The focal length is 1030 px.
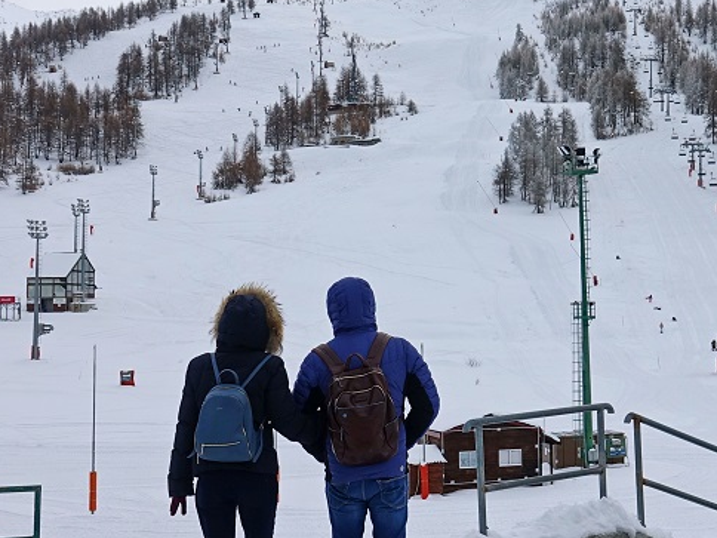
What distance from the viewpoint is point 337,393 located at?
17.1 ft

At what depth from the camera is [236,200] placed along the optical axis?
7915 cm

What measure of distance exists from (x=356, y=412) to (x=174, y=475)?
3.30 feet

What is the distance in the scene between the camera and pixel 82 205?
212ft

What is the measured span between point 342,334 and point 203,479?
1018mm

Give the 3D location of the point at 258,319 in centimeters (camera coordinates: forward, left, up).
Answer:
(531, 51, -26)

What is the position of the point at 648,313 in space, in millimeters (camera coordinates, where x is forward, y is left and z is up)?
(50659, -14205, -2179)

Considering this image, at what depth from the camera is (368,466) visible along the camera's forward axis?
521 centimetres

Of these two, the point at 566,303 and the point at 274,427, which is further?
the point at 566,303

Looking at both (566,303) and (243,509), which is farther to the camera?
(566,303)

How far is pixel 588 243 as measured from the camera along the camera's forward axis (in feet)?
212

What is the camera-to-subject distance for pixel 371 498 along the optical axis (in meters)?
5.31

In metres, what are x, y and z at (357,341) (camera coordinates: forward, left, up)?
(5.32, 0.00, -0.37)

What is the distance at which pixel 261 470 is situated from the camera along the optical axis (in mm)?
5260

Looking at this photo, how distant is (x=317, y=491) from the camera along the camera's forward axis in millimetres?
23273

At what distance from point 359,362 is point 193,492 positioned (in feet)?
3.91

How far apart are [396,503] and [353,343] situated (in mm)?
843

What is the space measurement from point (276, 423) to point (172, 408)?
3013cm

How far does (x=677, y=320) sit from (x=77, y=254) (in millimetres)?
32294

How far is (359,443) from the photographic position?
16.8ft
